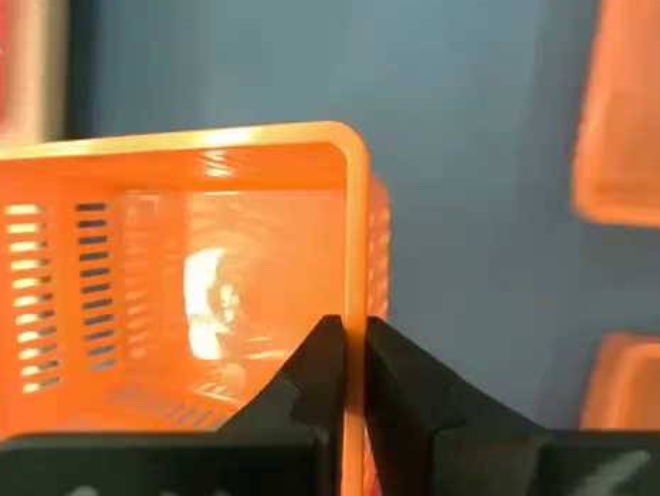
the surface at column 205, row 127 depth value	252 mm.
the surface at column 601, row 88 depth value	222 mm.
the surface at column 381, row 179 depth value	243 mm.
